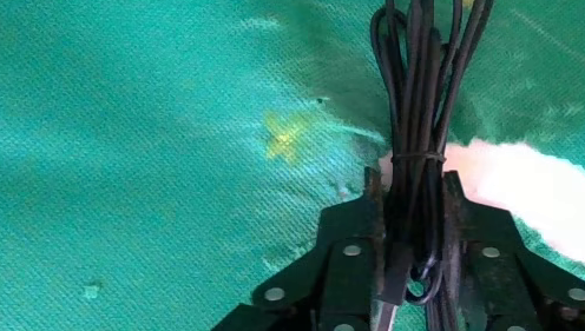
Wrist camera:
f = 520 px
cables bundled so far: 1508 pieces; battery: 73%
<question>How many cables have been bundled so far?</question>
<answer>1508 pieces have been bundled so far.</answer>
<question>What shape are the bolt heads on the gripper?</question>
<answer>The bolt heads are round.</answer>
<question>If I'm looking through this camera, how far away is the tied coil at pixel column 424, row 44?</question>
<answer>15.6 cm.</answer>
<question>how far away is point column 408, row 44 from the camera in this shot</question>
<answer>15.8 cm.</answer>
<question>I want to know how far point column 146, row 275 is from the camera.</question>
<answer>16.8 cm.</answer>
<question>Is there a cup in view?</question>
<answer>No, there is no cup in view.</answer>
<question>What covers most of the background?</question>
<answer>Green textured fabric</answer>
